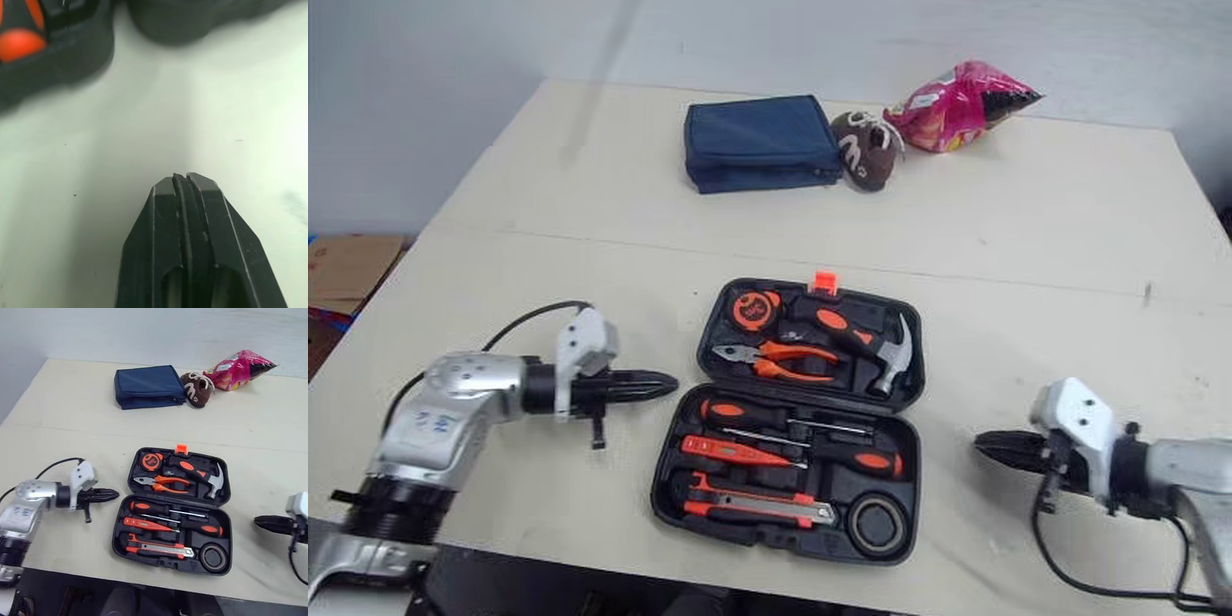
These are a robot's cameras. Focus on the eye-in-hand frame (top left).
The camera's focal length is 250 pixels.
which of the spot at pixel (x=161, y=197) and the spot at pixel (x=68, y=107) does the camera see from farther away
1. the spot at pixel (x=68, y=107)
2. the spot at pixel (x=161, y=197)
1
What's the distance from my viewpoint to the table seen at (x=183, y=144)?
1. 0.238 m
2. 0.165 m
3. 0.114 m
3
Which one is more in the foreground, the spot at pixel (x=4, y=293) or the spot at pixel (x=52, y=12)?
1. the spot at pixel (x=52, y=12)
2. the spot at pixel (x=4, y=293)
2
